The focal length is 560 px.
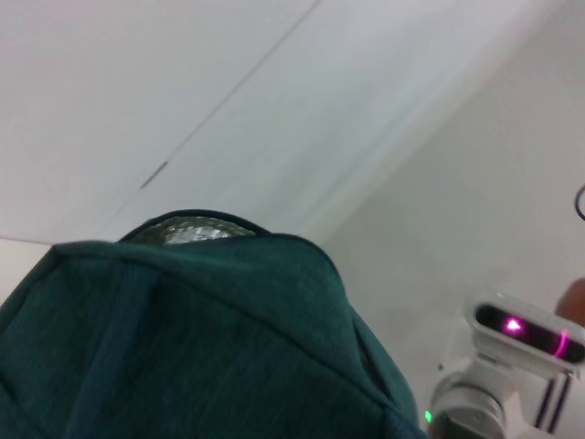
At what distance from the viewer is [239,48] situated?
594 millimetres

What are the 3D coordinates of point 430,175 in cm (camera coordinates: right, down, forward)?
(42.1, -13.8, 164.1)

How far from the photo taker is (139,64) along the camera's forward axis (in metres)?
0.506

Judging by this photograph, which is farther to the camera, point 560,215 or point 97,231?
point 560,215

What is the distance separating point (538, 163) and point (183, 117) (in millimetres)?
1279

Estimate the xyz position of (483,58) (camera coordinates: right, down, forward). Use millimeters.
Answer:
(486, -404, 1391)

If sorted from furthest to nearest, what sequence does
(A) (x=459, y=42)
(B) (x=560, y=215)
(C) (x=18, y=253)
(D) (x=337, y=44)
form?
(B) (x=560, y=215) > (A) (x=459, y=42) > (D) (x=337, y=44) > (C) (x=18, y=253)

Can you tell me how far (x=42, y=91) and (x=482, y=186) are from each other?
139.2 centimetres

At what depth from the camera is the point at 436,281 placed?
1620 mm

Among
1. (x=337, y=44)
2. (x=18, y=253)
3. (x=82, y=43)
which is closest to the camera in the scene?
(x=82, y=43)

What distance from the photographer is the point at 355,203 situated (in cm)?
159.7

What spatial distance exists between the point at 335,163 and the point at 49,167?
0.701m

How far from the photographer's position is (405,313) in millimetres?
1623

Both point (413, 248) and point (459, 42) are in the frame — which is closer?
point (459, 42)

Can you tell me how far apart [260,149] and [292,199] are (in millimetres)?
307

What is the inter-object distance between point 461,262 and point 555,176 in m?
0.352

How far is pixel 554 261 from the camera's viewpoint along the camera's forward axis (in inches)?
62.09

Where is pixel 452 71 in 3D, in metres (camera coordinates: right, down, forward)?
(0.373, -0.340, 1.267)

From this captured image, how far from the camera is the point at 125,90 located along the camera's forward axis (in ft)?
1.705

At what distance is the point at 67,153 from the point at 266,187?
0.469 meters

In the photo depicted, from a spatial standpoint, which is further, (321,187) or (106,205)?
(321,187)

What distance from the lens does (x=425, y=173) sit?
1.644m

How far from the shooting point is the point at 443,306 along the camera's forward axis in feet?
5.289
